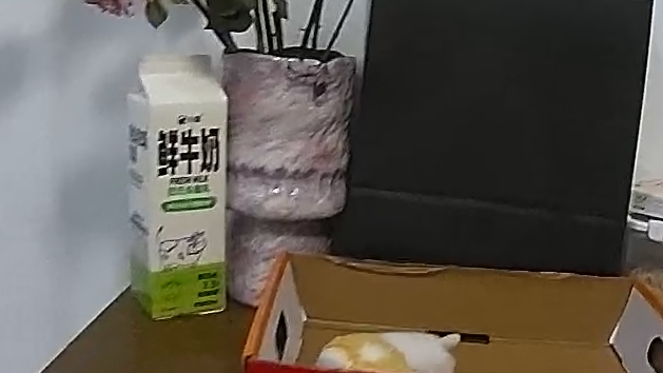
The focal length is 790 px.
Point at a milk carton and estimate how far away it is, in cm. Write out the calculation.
Pixel: (175, 148)
Edge pixels: (177, 55), (177, 315)
Size in the image = 315 - 55 = 260 px
True size ≈ 23.5 cm
Distance from the camera = focal length * true size / size in the image = 790 * 23.5 / 260 = 71.4 cm
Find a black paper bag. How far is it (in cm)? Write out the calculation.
Pixel: (498, 114)
Edge pixels: (355, 108), (637, 143)
Size in the image = sqrt((637 - 355)^2 + (143 - 108)^2) = 284 px
True size ≈ 25.4 cm
Distance from the camera = focal length * true size / size in the image = 790 * 25.4 / 284 = 70.7 cm
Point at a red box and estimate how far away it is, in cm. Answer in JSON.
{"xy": [544, 342], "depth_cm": 70.3}
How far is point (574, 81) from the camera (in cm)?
66.2
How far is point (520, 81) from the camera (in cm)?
67.3
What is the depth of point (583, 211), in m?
0.683
